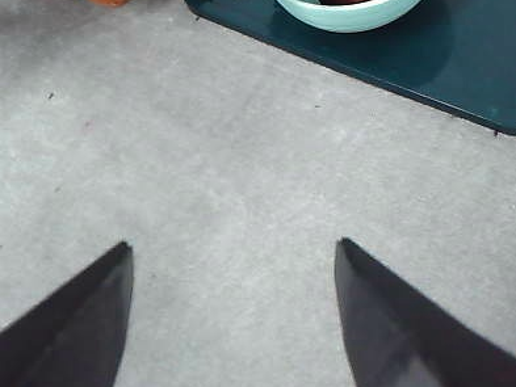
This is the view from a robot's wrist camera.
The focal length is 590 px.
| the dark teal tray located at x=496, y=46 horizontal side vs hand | Right |
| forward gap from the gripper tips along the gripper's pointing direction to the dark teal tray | 239 mm |
